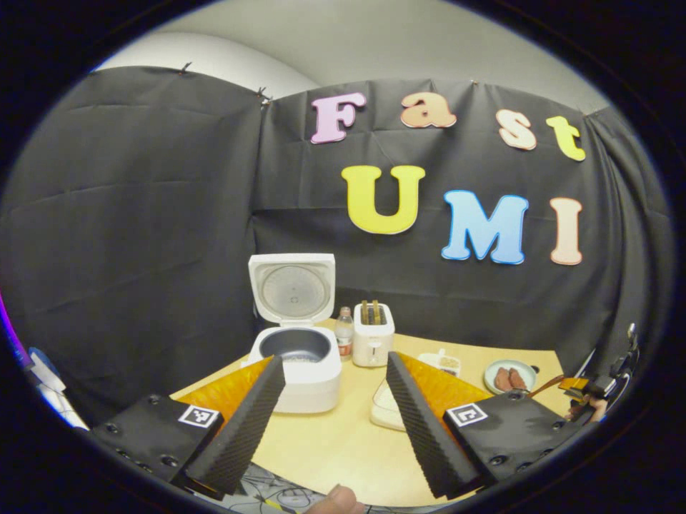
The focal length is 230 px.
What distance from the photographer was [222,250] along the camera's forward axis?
1018 mm

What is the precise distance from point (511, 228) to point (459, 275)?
0.312 m

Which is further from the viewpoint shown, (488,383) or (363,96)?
(363,96)

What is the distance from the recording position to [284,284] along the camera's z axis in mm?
665

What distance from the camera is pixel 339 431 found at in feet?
1.365

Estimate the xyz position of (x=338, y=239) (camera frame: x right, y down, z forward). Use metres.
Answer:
(-0.021, -0.091, 1.039)

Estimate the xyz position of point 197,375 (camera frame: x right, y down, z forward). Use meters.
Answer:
(-0.718, 0.675, 0.815)

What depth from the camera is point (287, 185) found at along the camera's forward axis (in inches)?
43.87

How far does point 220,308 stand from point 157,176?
778 mm

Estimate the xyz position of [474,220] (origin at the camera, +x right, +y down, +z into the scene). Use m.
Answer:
(0.524, -0.166, 0.786)

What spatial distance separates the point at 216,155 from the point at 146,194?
0.442 metres

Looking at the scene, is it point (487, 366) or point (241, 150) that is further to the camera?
point (241, 150)

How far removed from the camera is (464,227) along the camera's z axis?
809 mm

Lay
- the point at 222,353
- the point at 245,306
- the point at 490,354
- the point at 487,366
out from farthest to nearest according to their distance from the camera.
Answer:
the point at 245,306 → the point at 222,353 → the point at 490,354 → the point at 487,366

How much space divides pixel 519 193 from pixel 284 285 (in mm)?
971

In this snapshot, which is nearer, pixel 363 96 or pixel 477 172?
pixel 477 172

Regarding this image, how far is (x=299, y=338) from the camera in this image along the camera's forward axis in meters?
0.698

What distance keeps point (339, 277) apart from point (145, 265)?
0.871 m

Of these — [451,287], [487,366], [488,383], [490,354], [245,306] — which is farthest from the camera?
[245,306]

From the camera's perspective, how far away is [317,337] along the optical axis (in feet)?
2.236

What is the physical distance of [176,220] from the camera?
766mm

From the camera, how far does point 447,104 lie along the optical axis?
0.724m

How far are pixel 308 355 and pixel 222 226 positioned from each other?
2.622ft
